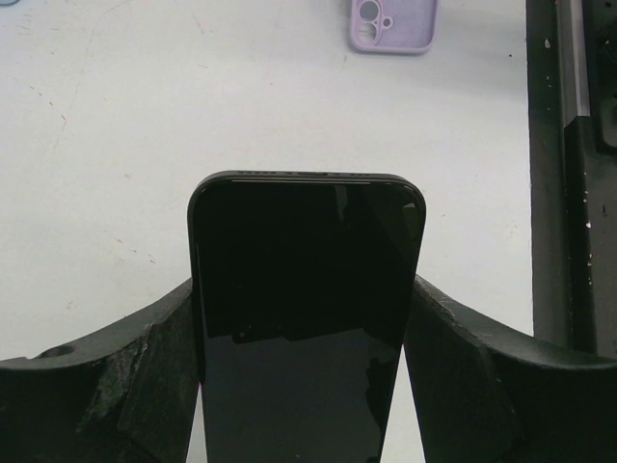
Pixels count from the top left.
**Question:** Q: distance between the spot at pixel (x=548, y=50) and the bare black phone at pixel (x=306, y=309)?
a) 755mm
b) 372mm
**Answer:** b) 372mm

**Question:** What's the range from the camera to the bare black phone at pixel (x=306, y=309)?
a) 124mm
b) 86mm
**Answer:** a) 124mm

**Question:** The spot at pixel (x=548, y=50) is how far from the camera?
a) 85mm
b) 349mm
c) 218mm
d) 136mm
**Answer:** b) 349mm

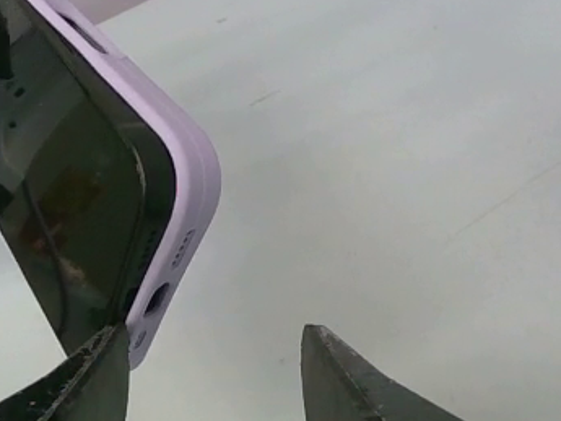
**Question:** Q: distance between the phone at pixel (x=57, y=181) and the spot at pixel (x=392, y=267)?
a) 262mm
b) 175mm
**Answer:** a) 262mm

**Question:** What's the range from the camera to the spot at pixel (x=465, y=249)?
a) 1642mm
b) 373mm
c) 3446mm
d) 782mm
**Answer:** b) 373mm

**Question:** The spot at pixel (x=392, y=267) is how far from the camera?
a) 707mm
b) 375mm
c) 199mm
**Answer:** b) 375mm

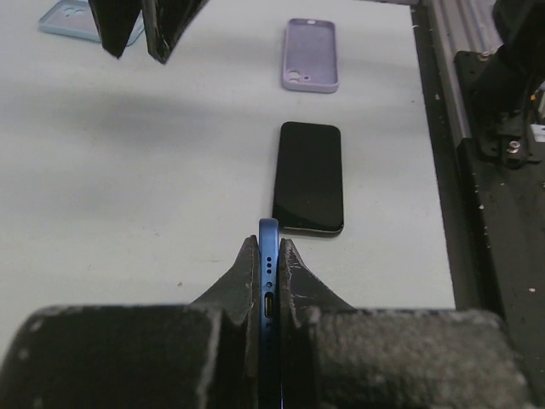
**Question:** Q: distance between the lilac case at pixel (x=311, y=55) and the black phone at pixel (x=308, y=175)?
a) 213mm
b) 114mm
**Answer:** a) 213mm

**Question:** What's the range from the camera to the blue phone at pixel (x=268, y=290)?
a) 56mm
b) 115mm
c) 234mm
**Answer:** b) 115mm

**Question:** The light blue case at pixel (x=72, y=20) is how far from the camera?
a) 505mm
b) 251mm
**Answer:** a) 505mm

